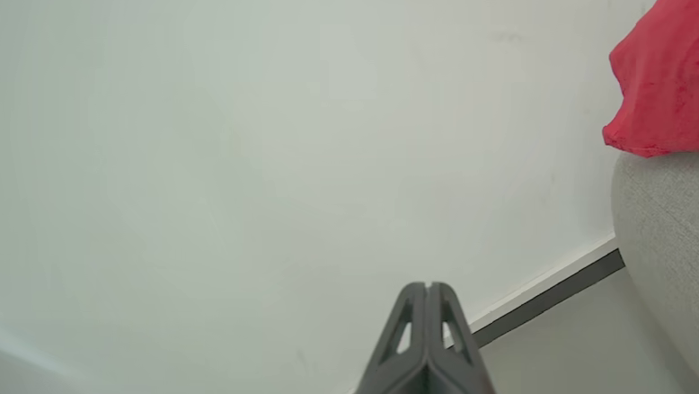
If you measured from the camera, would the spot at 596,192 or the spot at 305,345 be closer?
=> The spot at 596,192.
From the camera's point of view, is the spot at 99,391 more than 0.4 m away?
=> Yes.
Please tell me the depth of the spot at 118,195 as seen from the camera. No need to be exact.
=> ~0.77 m.
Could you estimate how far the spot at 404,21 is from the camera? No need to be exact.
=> ~0.60 m.
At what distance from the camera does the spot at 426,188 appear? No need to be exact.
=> ~0.69 m.
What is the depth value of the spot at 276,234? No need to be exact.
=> ~0.76 m.
